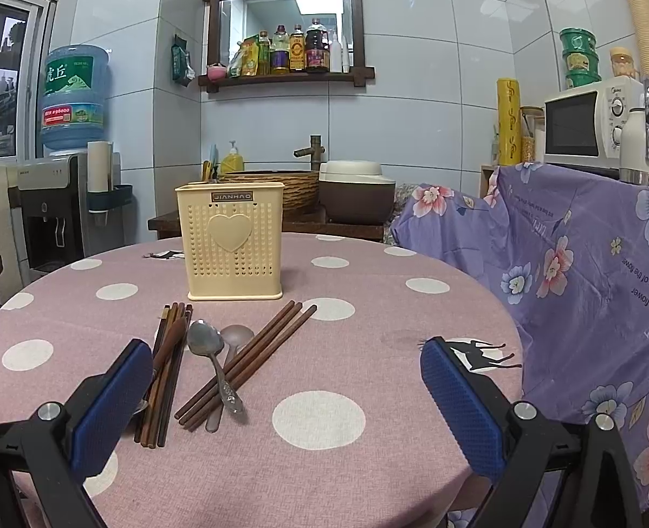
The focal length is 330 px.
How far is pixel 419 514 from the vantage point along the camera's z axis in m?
0.16

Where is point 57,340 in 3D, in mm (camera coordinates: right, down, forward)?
(-306, 96, 288)

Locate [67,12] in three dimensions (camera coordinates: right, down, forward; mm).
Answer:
(-1086, -1097, 797)

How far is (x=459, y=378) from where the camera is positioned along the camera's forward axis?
3.46 inches

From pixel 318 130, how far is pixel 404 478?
1.37 m

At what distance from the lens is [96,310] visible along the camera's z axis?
37.4 cm

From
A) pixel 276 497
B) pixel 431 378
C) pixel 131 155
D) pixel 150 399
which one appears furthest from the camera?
pixel 131 155

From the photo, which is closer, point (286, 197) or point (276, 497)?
point (276, 497)

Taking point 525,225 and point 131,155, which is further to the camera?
point 131,155

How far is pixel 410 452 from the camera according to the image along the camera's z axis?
0.663ft

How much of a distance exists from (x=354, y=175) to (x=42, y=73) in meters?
1.30

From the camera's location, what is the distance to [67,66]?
2.340 ft

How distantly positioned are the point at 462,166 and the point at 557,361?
38.62 inches

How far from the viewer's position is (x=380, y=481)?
7.04 inches

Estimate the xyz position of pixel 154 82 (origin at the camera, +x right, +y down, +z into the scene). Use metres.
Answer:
(-0.596, -0.650, 0.949)

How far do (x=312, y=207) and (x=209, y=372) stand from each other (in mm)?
926

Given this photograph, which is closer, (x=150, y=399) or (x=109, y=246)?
(x=150, y=399)

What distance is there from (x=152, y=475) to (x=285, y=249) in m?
0.57

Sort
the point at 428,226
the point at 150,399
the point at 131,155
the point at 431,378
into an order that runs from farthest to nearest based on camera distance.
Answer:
the point at 131,155 > the point at 428,226 > the point at 150,399 > the point at 431,378

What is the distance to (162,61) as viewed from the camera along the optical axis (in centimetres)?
96.4

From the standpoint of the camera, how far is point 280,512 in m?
0.15

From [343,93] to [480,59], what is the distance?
2.219ft

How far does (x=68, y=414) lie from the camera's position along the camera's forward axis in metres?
0.06
